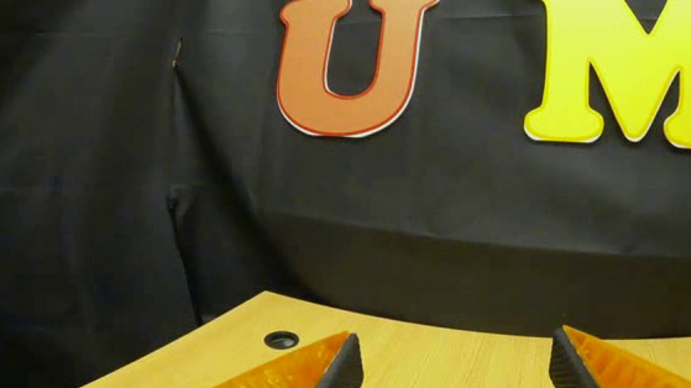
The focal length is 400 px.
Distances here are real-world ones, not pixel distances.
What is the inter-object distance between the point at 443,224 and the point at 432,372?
0.756 ft

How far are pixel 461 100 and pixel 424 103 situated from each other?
53 mm

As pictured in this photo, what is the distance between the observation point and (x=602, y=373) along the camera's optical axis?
92 millimetres

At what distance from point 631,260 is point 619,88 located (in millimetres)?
272

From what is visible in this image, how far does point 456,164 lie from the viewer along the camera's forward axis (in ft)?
1.714

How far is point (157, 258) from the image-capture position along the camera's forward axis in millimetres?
642

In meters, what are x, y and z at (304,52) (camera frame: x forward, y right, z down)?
(0.614, -0.079, -0.258)

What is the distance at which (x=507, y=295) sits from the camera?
0.504 meters

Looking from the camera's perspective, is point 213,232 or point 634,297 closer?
point 634,297

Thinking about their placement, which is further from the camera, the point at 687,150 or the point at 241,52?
the point at 241,52

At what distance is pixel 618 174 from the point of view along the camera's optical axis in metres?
0.425

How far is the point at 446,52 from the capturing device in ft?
1.696

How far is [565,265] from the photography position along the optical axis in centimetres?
46.4

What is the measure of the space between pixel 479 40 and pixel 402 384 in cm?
52.5

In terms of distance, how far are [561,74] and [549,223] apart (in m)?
0.232

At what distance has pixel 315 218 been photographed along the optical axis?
24.50 inches

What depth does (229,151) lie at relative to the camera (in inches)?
25.59

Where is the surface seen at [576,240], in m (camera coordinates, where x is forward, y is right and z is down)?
(0.456, 0.301, 0.075)

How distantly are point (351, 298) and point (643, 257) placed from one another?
443mm

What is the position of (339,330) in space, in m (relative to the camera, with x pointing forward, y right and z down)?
(0.544, -0.019, 0.222)

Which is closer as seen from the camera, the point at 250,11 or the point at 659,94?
the point at 659,94
